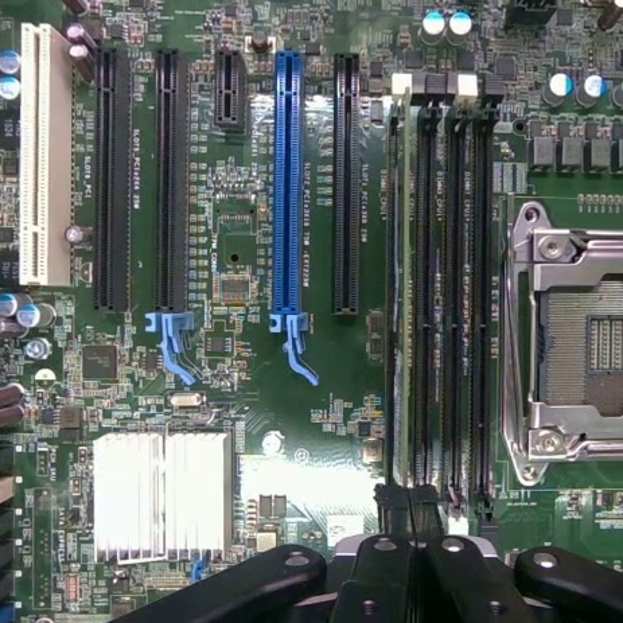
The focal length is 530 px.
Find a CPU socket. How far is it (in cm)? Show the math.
Position in the image: (606, 343)
Edges: (607, 231), (609, 460)
Span in pixels = √((609 - 607)² + (460 - 231)²) = 229 px
Physical span ≈ 8.4 cm
Depth = focal length × physical span / span in pixels = 530 × 8.4 / 229 = 19.4 cm
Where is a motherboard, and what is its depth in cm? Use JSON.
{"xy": [310, 245], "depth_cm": 19.4}
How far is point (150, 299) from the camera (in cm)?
19.1
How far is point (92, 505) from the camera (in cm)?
19.1
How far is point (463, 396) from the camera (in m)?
0.195
